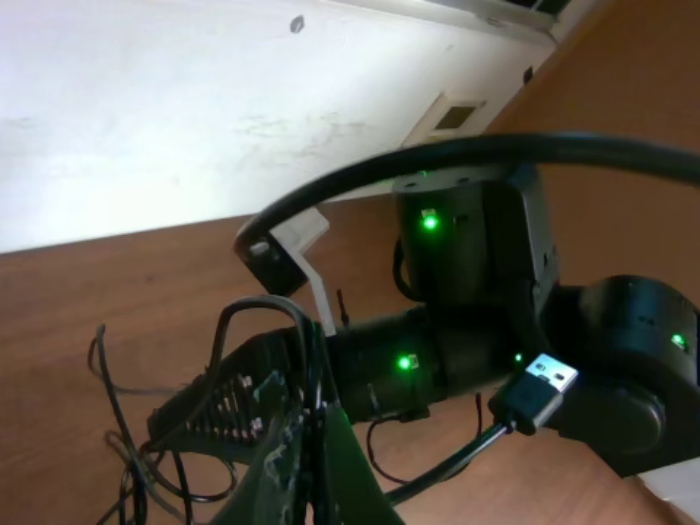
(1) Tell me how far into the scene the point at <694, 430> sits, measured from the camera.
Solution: about 20.4 cm
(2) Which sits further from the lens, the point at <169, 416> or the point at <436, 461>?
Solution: the point at <436, 461>
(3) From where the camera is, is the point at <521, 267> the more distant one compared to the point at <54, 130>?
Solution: no
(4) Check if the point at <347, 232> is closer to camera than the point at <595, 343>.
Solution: no
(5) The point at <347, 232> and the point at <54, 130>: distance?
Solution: about 51.6 cm
